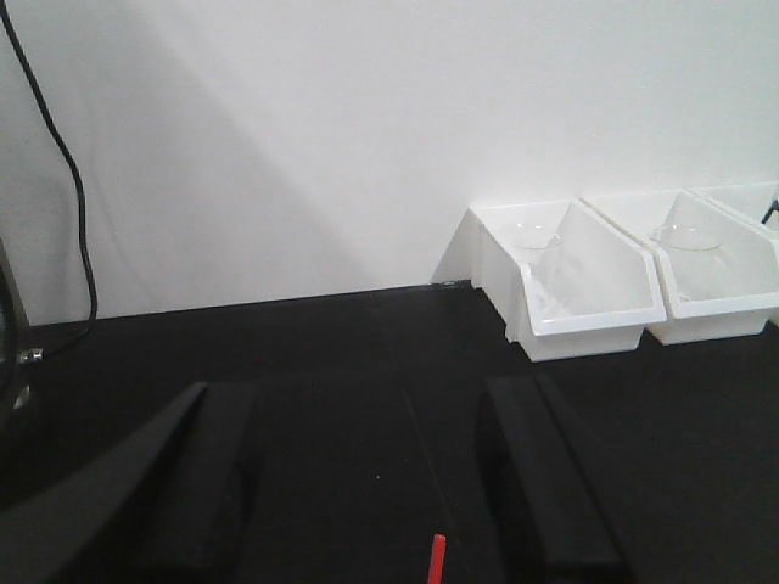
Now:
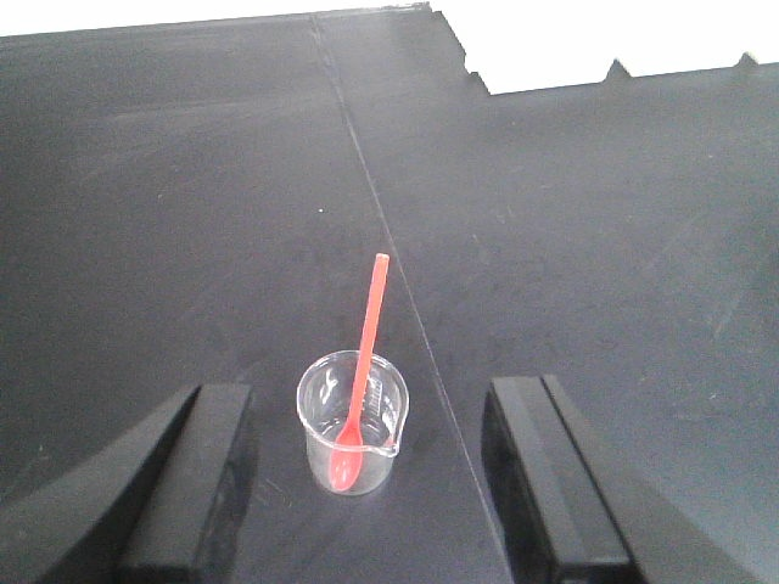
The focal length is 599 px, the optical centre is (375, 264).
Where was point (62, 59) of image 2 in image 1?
[159, 336]
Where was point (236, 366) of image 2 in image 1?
out of view
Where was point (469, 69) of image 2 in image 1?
[509, 339]
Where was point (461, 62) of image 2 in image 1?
[502, 332]
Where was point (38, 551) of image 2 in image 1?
on the gripper
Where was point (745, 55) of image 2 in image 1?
[768, 323]
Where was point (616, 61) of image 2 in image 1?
[646, 331]
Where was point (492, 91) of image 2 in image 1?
[533, 359]
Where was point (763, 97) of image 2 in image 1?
out of view
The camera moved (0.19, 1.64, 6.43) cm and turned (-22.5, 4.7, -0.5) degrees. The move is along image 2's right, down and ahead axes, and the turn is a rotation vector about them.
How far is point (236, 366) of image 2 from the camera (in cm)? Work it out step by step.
In image 1: out of view, so can't triangulate
Estimated depth ≈ 40.3 cm
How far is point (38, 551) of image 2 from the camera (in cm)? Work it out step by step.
In image 1: it moves with the camera, so can't triangulate
Estimated depth ≈ 6.4 cm
